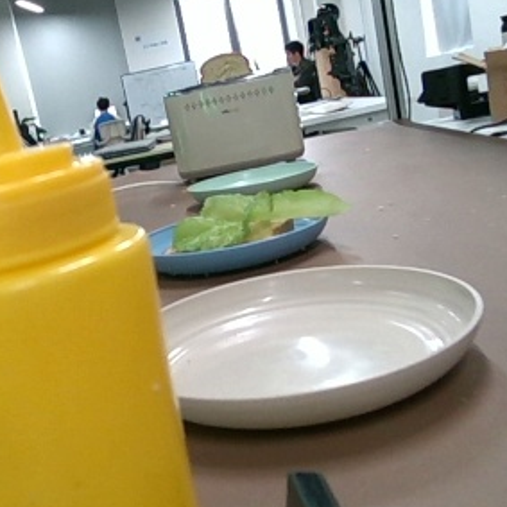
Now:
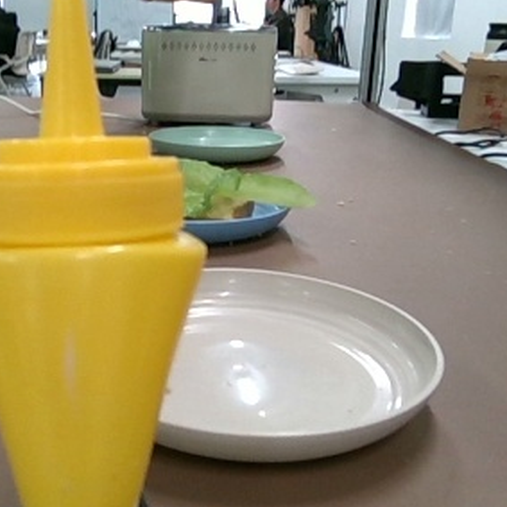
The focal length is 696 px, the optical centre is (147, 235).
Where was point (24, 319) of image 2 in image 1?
moved
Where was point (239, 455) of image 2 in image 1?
[294, 417]
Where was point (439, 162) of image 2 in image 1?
[477, 153]
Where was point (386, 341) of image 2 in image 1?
[430, 304]
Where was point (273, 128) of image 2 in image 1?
[307, 160]
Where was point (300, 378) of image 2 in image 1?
[351, 352]
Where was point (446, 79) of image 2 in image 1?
[471, 79]
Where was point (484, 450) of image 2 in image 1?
out of view
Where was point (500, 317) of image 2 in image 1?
out of view
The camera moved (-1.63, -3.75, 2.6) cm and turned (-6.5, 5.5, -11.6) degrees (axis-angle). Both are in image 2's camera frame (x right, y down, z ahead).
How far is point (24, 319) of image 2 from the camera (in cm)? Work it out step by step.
Match in image 1: it moved, so can't triangulate
Depth: about 10.6 cm
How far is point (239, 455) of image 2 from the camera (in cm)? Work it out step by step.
Match in image 1: (294, 417)
Lens distortion: small
With the camera's turn undone = (294, 417) rotated by (6.5, -5.5, 11.6) degrees = (193, 351)
Disparity in y = 351 - 455 = -104 px
Pixels from centre = 351 - 235 = 116 px
Depth = (focal length * move down - pixels from centre * move ahead) / disparity = (696 * (-3.75) - 116 * 2.6) / (-104) = (-2610 - 301.6) / (-104) = -2911.6 / (-104) = 28.0 cm
